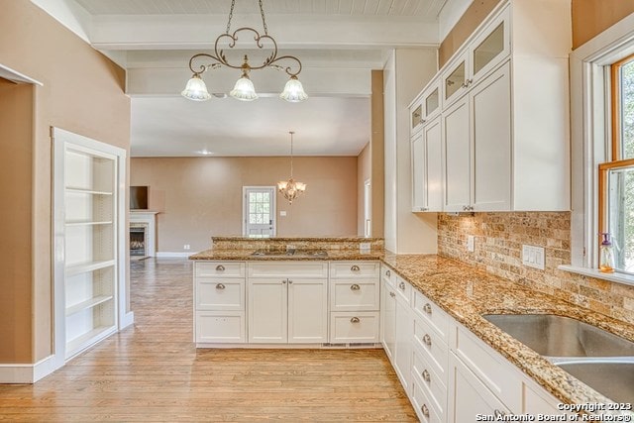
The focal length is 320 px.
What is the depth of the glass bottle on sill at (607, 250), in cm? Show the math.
Endpoints: (606, 232), (606, 273)
Physical span ≈ 17.4 cm
Span in pixels = 273 - 232 = 41 px
Distance = focal length × physical span / span in pixels = 320 × 17.4 / 41 = 135.8 cm
